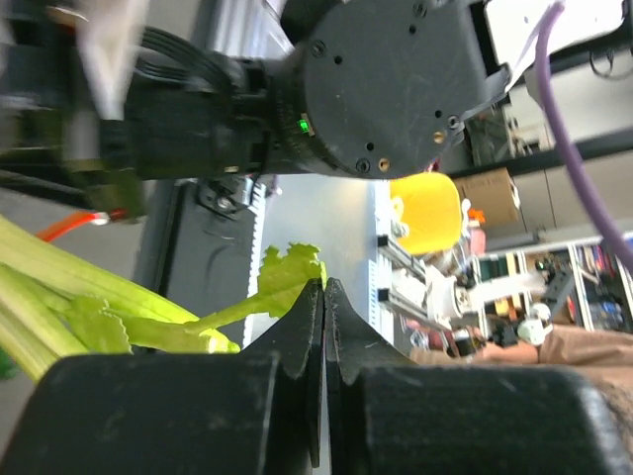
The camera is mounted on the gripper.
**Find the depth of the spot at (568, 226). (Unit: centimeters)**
422.5 cm.

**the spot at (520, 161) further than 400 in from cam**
Nope.

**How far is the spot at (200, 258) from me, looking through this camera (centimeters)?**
43.5 cm.

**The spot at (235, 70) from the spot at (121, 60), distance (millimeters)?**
48 mm.

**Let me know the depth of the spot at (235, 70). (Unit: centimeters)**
17.2 cm.

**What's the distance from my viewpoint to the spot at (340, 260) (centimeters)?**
71.9 cm.

